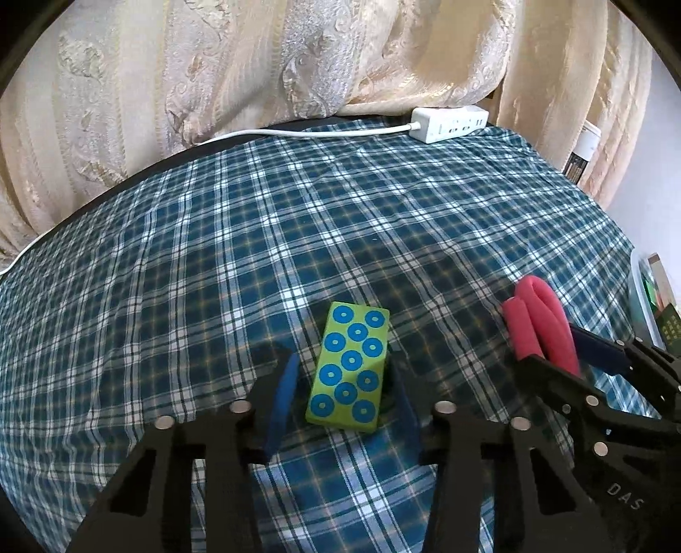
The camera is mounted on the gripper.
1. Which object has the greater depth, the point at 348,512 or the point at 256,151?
It would be the point at 256,151.
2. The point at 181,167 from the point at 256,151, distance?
That's roughly 0.102 metres.
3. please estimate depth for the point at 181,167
Estimated at 0.262 metres.
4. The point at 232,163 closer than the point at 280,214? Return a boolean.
false
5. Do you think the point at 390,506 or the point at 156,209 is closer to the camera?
The point at 390,506, it seems.
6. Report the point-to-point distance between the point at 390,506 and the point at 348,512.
Approximately 0.019 metres.
